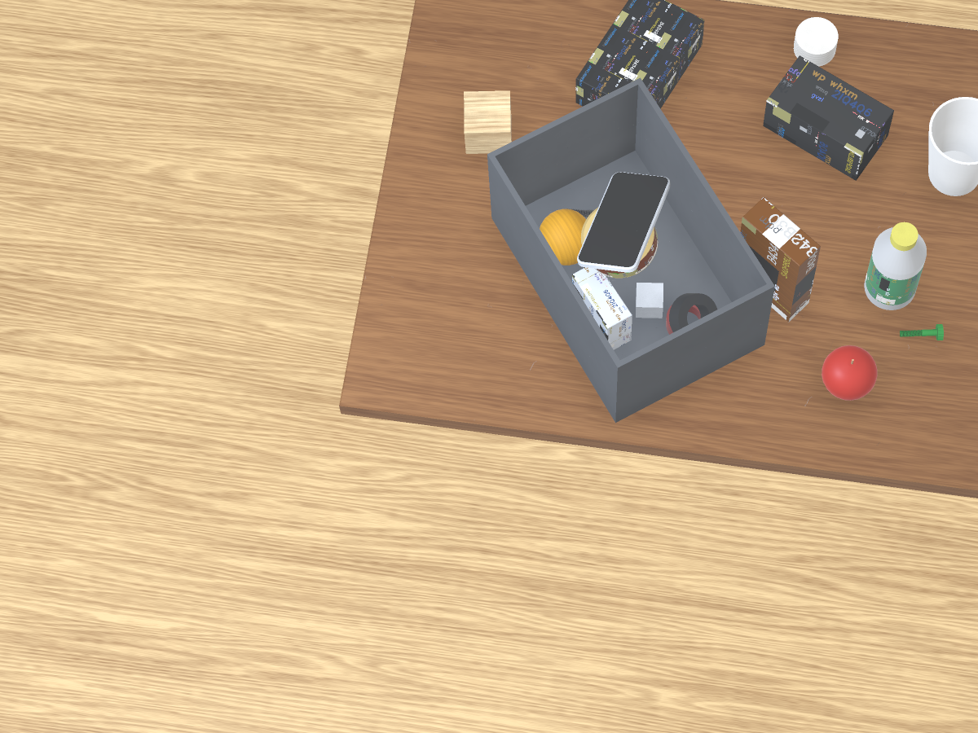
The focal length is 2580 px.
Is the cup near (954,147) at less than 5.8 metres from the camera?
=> Yes.
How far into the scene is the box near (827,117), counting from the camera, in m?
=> 3.05
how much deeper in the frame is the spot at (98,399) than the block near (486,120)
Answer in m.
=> 0.96
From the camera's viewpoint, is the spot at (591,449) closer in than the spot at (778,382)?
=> No.
